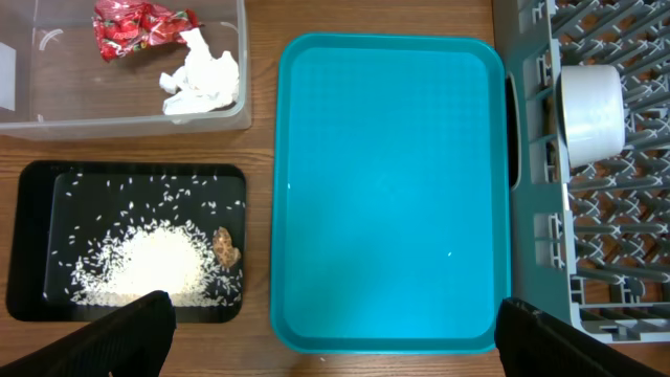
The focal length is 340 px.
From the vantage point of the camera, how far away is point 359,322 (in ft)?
1.419

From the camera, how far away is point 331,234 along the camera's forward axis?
0.442 m

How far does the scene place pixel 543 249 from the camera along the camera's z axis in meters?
0.385

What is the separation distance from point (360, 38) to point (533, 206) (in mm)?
306

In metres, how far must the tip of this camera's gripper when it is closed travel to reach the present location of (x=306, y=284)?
0.353

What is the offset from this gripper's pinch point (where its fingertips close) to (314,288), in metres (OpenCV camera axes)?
(-0.026, 0.093, 0.340)

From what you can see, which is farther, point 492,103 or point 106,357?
point 492,103

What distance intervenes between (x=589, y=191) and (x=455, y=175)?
180mm

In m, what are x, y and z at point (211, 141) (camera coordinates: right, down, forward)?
(-0.164, -0.063, 0.450)

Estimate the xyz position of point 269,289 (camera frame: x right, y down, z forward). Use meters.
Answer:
(-0.083, 0.125, 0.424)

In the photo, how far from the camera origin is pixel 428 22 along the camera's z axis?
1.564 ft

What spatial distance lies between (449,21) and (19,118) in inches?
23.06

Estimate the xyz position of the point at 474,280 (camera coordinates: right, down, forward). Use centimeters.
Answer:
(18.0, 11.8, 44.1)

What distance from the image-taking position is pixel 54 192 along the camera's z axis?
1.428 ft

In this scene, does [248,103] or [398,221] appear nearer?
[248,103]

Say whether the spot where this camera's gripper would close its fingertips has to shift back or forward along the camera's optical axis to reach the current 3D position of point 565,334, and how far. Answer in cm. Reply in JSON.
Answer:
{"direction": "back", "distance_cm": 2.5}

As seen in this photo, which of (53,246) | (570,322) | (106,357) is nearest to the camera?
(106,357)

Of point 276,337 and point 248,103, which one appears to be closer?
point 248,103

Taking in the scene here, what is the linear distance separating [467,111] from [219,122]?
0.322m

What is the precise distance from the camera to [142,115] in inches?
17.79

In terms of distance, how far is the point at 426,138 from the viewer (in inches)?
17.98

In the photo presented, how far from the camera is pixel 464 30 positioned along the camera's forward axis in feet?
1.566

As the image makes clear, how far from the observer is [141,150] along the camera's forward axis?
1.465 feet

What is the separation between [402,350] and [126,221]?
386 millimetres

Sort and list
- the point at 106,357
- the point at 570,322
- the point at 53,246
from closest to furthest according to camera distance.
1. the point at 106,357
2. the point at 570,322
3. the point at 53,246

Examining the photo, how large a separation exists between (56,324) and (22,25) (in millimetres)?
385

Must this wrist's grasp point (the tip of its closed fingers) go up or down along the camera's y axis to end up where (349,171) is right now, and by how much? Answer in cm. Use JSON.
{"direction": "up", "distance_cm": 5.8}
